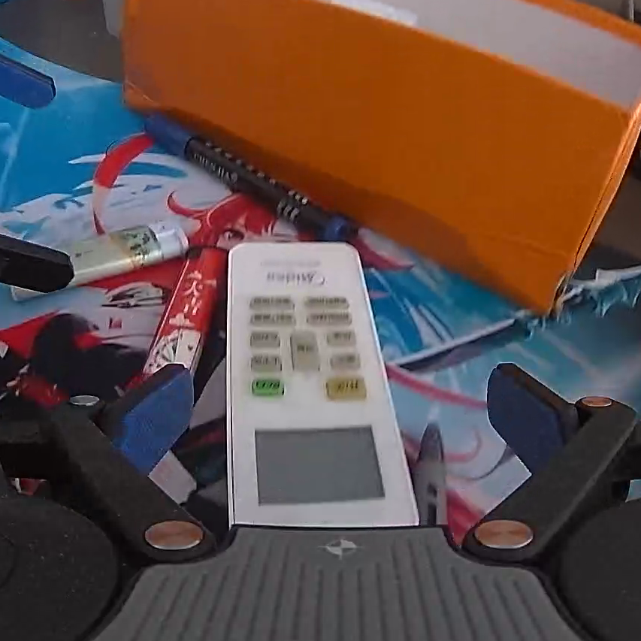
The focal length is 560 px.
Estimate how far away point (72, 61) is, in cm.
41.8
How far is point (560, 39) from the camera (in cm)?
36.0
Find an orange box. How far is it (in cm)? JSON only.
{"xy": [464, 110], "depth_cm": 22.0}
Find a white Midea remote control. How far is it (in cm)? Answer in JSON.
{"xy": [313, 433], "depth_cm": 17.0}
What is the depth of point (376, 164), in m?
0.256
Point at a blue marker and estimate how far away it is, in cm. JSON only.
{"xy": [326, 225], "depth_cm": 26.5}
